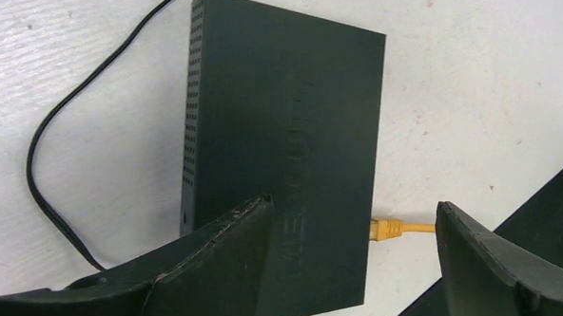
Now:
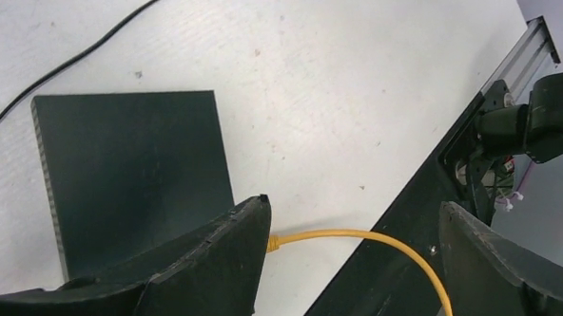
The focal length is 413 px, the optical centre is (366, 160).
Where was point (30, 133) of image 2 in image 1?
[185, 34]
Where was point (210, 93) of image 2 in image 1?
[381, 36]
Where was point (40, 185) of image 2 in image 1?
[180, 98]
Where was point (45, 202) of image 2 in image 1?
[181, 119]
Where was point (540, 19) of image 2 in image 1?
out of view
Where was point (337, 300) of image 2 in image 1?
[435, 305]
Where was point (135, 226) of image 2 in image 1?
[271, 173]
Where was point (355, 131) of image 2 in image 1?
[500, 122]
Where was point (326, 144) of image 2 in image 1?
[470, 129]
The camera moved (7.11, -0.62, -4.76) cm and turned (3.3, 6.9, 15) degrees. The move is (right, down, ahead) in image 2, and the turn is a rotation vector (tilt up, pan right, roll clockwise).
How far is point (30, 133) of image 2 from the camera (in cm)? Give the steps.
Same point in image 1: (185, 34)
Lens distortion: small
Corrected for the turn = (185, 34) rotated by (-3.3, -6.9, -15) degrees = (100, 112)
Disparity in x = 100 - 30 = 70 px
Pixels from centre = 100 - 366 = -266 px
Depth = (focal length * move right - pixels from centre * move ahead) / disparity = (413 * 7.11 - (-266) * (-4.76)) / 70 = (2936.43 - 1266.16) / 70 = 1670.27 / 70 = 23.9 cm
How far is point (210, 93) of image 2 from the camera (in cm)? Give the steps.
Same point in image 1: (381, 36)
Lens distortion: small
Corrected for the turn = (381, 36) rotated by (-3.3, -6.9, -15) degrees = (303, 67)
Disparity in x = 303 - 210 = 93 px
Pixels from centre = 303 - 366 = -63 px
Depth = (focal length * move right - pixels from centre * move ahead) / disparity = (413 * 7.11 - (-63) * (-4.76)) / 93 = (2936.43 - 299.88) / 93 = 2636.55 / 93 = 28.4 cm
